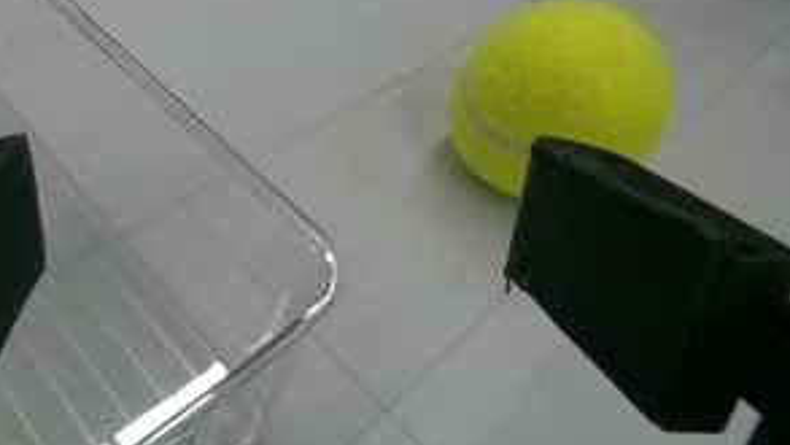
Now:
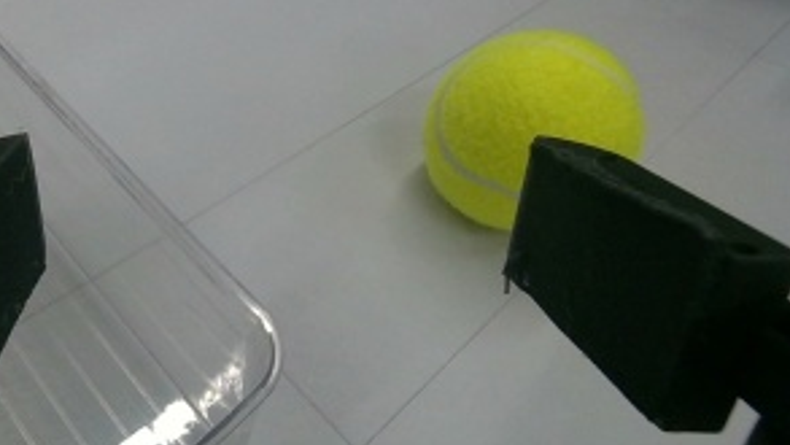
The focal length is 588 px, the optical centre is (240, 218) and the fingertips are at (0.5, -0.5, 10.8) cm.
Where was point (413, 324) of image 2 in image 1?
[438, 289]
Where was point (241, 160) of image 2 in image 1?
[266, 127]
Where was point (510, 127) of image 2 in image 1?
[541, 90]
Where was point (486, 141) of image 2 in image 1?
[517, 105]
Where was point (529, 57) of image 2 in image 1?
[562, 22]
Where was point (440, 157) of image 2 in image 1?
[468, 124]
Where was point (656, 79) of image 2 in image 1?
[674, 65]
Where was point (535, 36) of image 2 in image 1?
[567, 3]
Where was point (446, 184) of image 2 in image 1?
[472, 152]
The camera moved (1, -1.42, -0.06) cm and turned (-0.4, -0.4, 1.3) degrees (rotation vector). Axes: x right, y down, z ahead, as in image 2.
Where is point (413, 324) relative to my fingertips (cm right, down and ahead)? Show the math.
Same point in image 1: (438, 289)
Lens distortion: small
With the camera's turn undone = (438, 289) rotated by (0.4, 0.4, -1.3) degrees = (444, 280)
Parallax in y = 280 - 324 = -44 px
Pixels from centre = 280 - 218 = 62 px
Depth = (focal length * move down - pixels from centre * move ahead) / parallax = (588 * (-1.42) - 62 * (-0.06)) / (-44) = (-834.96 - (-3.72)) / (-44) = -831.24 / (-44) = 18.9 cm
Right of the camera = (x - centre x) * depth / focal length = (413 - 240) * 18.9 / 588 = 5.6 cm
Down from the camera = (y - centre y) * depth / focal length = (324 - 218) * 18.9 / 588 = 3.4 cm
Offset = (right, down, depth) - fingertips = (5.6, 3.4, 18.9) - (0.5, -0.5, 10.8) = (5.1, 3.9, 8.1) cm
Between the fingers? no
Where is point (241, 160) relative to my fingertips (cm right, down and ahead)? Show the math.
Same point in image 1: (266, 127)
Lens distortion: small
With the camera's turn undone = (266, 127) rotated by (0.4, 0.4, -1.3) degrees = (268, 122)
Parallax in y = 122 - 160 = -38 px
Pixels from centre = 122 - 218 = -96 px
Depth = (focal length * move down - pixels from centre * move ahead) / parallax = (588 * (-1.42) - (-96) * (-0.06)) / (-38) = (-834.96 - 5.76) / (-38) = -840.72 / (-38) = 22.1 cm
Right of the camera = (x - centre x) * depth / focal length = (241 - 240) * 22.1 / 588 = 0.0 cm
Down from the camera = (y - centre y) * depth / focal length = (160 - 218) * 22.1 / 588 = -2.2 cm
Offset = (right, down, depth) - fingertips = (0.0, -2.2, 22.1) - (0.5, -0.5, 10.8) = (-0.5, -1.7, 11.3) cm
Between the fingers? no
